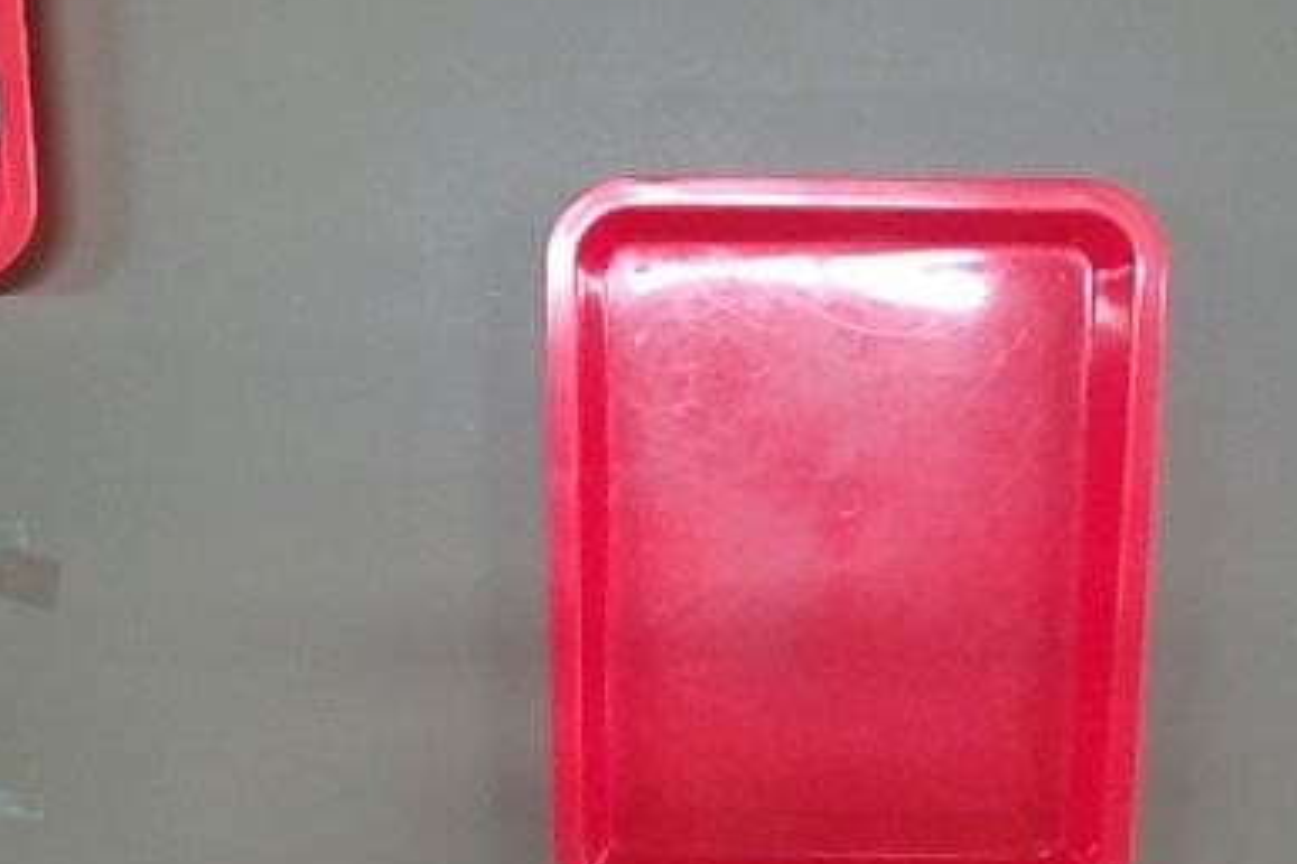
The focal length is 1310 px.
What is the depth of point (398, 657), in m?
0.610
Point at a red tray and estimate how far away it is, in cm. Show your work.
Location: (858, 559)
Edge pixels: (549, 553), (1150, 553)
Apparent span = 1150 − 549 = 601 px
Real span ≈ 26.4 cm
Depth = focal length × real span / apparent span = 1310 × 26.4 / 601 = 57.5 cm
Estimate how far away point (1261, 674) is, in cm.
60.4
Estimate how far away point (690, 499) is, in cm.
59.4
